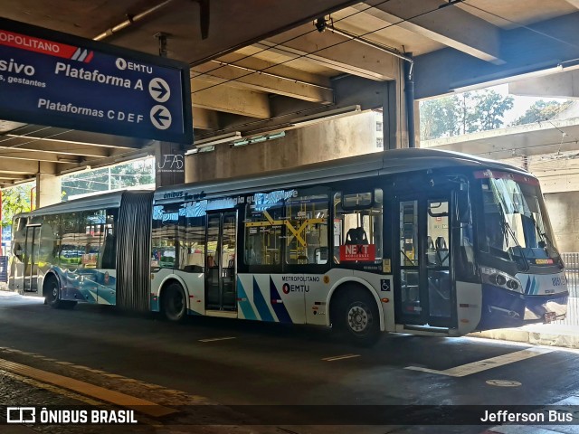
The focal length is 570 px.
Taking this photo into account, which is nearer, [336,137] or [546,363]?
[546,363]

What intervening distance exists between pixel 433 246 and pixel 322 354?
2738 millimetres

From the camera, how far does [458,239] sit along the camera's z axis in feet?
30.8

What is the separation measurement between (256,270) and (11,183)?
107 feet

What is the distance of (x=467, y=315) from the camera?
9.10 meters

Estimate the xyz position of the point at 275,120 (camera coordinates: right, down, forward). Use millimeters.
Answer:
(-534, -3669, 21516)

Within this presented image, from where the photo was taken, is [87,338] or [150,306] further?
[150,306]

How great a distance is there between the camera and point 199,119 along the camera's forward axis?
22672mm

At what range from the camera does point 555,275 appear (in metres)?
9.63

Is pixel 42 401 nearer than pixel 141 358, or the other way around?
pixel 42 401

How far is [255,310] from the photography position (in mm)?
12469

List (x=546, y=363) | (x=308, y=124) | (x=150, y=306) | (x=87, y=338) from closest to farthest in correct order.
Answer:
(x=546, y=363) < (x=87, y=338) < (x=150, y=306) < (x=308, y=124)

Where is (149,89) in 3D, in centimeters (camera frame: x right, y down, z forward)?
(-210, -191, 848)

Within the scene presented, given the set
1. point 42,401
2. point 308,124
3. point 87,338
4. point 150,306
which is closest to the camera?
point 42,401

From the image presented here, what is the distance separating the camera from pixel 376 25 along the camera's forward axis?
570 inches

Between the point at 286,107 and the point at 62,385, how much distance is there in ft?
50.4

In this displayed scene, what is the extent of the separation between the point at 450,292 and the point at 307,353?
2.79 meters

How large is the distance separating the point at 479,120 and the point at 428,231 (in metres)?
37.8

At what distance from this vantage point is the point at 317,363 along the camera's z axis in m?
9.29

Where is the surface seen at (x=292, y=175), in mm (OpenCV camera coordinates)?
(67, -873, 11984)

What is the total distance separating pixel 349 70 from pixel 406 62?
6.66ft

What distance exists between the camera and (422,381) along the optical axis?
311 inches

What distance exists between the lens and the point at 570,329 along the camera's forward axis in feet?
38.0
